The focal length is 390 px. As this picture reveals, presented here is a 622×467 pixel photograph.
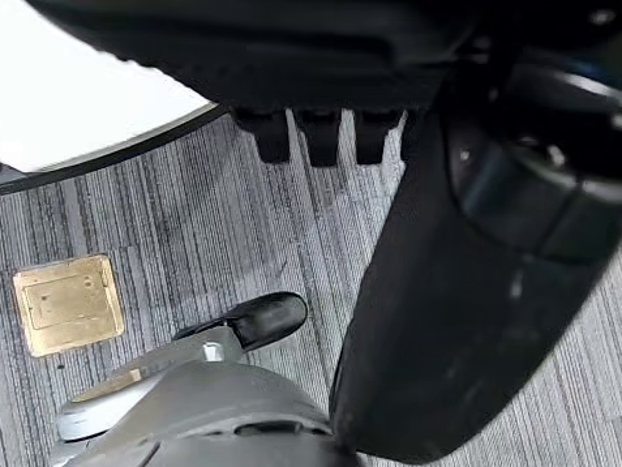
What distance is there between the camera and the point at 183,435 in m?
0.14

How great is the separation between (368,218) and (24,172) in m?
0.49

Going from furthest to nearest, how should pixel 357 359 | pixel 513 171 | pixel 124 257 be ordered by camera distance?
pixel 124 257
pixel 357 359
pixel 513 171

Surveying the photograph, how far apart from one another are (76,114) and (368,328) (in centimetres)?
25.7

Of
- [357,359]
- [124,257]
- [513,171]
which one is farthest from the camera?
[124,257]

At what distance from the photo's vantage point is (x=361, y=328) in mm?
72

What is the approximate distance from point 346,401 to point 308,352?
57.7cm

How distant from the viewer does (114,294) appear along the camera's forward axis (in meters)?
0.61

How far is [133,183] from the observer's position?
24.63 inches

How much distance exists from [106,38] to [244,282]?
1.933ft

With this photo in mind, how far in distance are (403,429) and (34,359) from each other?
0.67 metres

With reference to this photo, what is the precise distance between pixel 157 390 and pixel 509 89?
20.0 centimetres

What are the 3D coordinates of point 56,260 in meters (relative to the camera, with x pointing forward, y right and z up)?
(0.609, -0.359, -0.037)

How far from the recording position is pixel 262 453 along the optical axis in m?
0.12

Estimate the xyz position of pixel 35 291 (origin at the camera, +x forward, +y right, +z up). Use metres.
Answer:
(0.605, -0.384, -0.081)

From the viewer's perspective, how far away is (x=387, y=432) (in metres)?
0.08

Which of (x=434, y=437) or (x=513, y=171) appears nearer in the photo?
(x=513, y=171)

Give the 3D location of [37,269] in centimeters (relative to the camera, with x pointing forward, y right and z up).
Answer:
(60.7, -38.4, -5.0)

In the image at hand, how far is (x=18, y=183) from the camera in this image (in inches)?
10.19

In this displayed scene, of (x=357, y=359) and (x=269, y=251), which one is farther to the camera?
(x=269, y=251)

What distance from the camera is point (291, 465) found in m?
0.12

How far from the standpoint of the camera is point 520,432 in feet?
2.19

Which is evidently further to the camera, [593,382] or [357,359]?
[593,382]
